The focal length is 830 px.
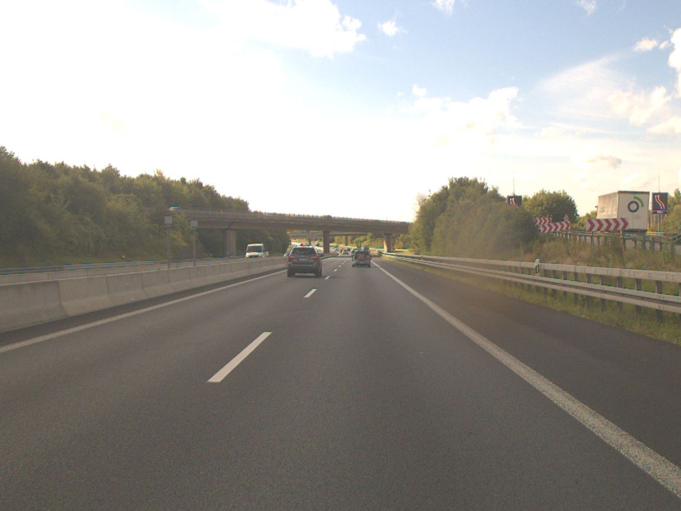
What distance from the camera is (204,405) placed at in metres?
8.35

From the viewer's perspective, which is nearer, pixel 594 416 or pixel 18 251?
pixel 594 416

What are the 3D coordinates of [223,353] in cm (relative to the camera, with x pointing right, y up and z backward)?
(-173, -138, -1248)

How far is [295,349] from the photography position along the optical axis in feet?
42.4

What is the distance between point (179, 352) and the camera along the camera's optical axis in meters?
12.6

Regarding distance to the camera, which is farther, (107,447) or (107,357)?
(107,357)

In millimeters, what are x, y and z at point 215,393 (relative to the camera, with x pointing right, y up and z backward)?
(-1334, -1402, -8999)

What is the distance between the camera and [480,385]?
375 inches

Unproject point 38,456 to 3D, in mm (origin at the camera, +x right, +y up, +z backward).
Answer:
(-2238, -1416, -6327)

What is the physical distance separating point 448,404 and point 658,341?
24.3 feet

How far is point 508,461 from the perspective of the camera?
6.09 m

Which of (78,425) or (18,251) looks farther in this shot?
(18,251)

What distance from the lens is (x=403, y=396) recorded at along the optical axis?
29.3 ft

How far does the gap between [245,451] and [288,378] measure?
3.74 meters

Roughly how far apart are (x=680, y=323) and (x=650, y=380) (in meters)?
7.23

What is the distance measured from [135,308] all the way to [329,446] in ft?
51.6

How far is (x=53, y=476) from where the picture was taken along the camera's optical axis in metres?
5.72

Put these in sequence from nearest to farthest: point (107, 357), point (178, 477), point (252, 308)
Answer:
point (178, 477) → point (107, 357) → point (252, 308)

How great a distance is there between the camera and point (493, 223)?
200ft

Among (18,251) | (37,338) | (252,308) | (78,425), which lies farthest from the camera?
(18,251)

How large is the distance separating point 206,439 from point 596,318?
49.1 ft

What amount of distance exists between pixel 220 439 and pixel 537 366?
19.1 ft

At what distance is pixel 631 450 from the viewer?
640 cm
